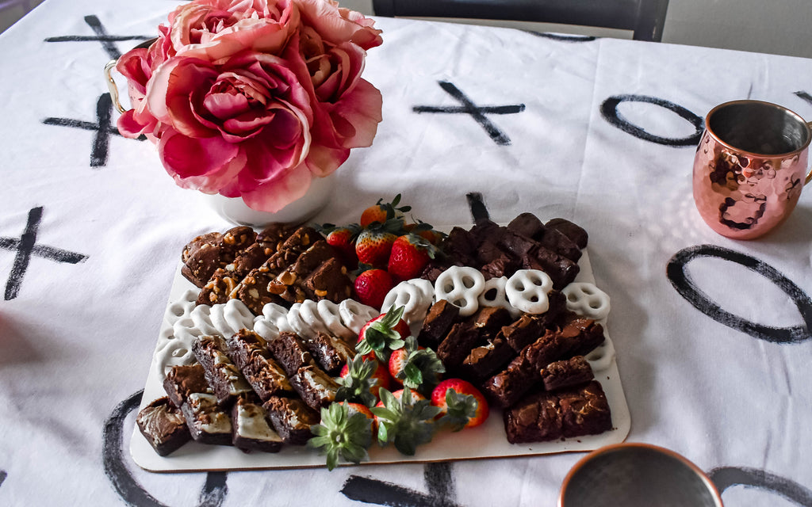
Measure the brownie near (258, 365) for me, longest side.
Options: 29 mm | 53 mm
53 mm
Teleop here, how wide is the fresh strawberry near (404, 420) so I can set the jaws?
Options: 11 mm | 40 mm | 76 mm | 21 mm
40 mm
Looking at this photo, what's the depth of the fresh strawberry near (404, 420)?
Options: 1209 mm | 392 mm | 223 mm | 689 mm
689 mm
